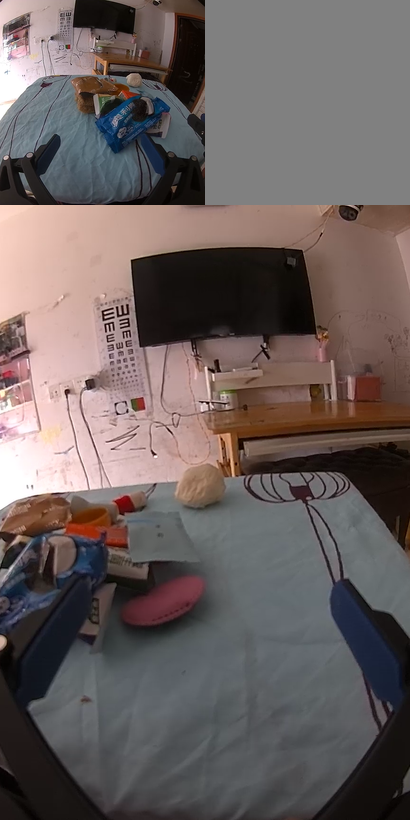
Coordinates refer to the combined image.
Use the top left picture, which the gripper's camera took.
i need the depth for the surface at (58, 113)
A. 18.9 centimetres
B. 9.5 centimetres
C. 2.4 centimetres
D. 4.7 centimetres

A

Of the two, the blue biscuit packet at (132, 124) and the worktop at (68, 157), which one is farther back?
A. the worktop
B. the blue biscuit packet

B

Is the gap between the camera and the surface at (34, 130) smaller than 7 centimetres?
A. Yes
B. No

B

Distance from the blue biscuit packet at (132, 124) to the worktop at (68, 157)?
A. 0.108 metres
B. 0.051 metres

A

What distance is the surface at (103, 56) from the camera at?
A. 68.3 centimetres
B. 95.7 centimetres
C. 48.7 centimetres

B

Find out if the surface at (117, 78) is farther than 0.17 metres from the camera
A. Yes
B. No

A

